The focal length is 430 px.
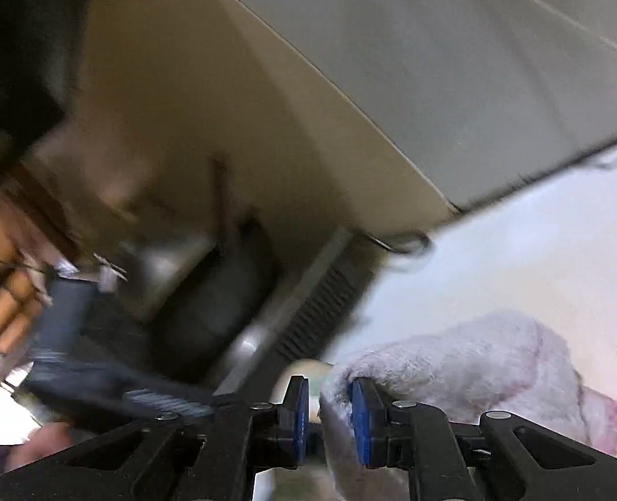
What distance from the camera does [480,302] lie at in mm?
350

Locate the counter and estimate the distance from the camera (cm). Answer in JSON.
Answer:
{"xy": [588, 275], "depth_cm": 25.5}

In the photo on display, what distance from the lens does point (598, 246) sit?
0.876 feet

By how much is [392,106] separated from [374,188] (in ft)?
0.433

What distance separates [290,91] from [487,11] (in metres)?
0.275

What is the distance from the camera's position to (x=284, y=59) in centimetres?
50.5

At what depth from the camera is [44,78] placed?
2.539 ft

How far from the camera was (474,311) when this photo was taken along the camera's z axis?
13.64 inches

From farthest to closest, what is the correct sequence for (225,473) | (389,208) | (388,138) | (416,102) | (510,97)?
(389,208)
(388,138)
(416,102)
(510,97)
(225,473)

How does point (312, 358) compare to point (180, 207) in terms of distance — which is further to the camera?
point (180, 207)

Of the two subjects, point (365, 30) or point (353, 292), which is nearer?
point (365, 30)

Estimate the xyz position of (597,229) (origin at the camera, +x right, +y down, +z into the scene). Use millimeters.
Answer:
(221, -20, 279)

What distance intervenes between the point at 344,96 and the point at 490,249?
0.818 ft

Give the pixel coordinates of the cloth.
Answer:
(473, 373)

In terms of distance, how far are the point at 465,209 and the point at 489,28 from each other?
0.237 metres

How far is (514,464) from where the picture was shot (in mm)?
62

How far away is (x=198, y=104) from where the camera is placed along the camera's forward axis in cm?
64.2

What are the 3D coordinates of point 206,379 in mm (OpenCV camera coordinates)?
(-123, 153, 496)

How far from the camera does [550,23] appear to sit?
30.7 centimetres
